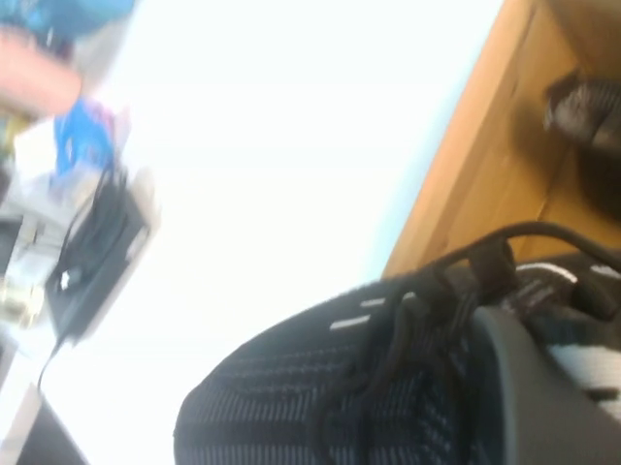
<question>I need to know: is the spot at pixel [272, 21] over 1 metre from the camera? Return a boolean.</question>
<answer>False</answer>
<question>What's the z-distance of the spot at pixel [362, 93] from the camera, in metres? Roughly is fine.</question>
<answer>Roughly 0.59 metres</answer>
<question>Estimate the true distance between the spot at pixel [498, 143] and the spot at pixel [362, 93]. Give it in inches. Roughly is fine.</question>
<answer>Roughly 11 inches</answer>
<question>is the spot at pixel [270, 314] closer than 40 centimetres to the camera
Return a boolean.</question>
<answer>False</answer>
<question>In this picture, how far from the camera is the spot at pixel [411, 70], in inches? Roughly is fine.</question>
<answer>Roughly 22 inches</answer>
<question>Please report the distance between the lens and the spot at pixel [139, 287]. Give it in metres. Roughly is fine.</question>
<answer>Roughly 0.77 metres</answer>
